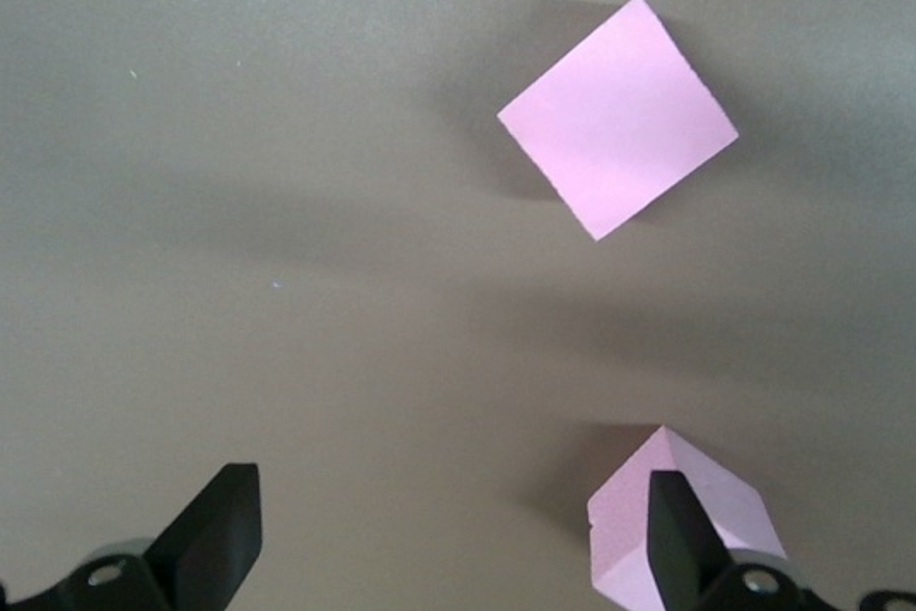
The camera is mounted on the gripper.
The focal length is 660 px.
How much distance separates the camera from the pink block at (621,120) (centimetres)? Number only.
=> 22.9
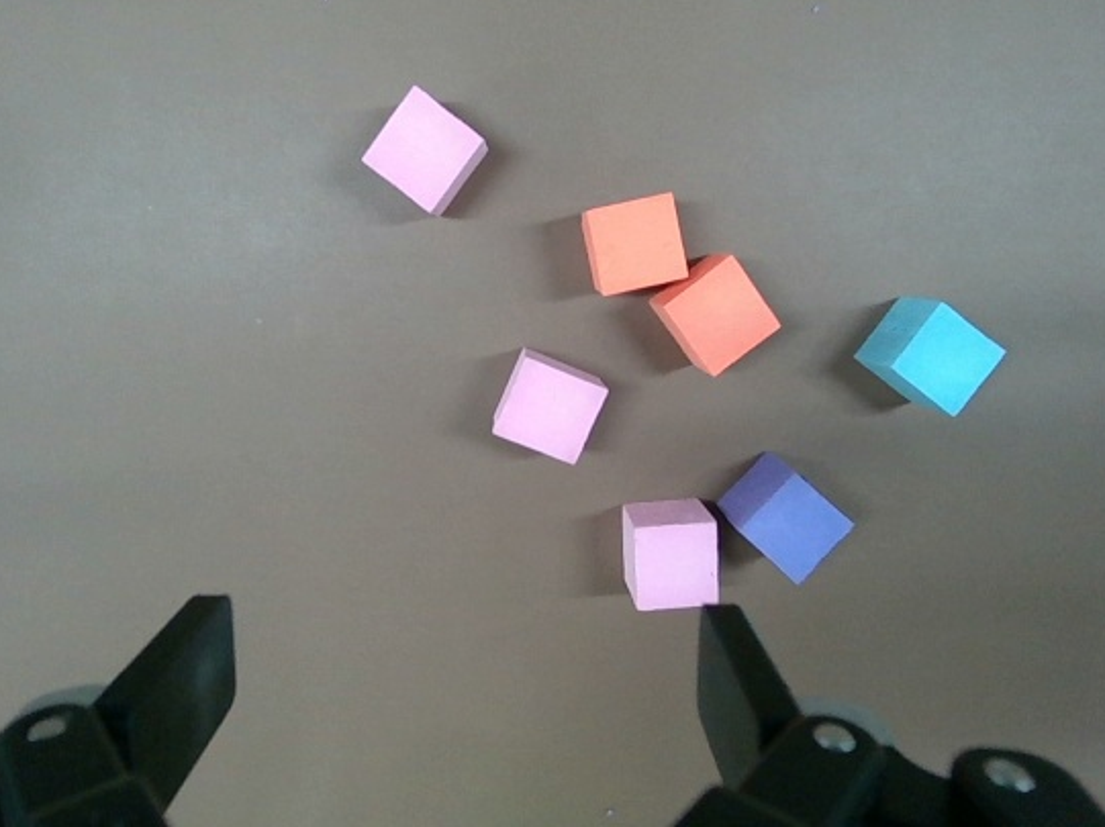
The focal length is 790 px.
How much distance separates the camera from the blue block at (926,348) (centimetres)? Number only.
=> 55.5
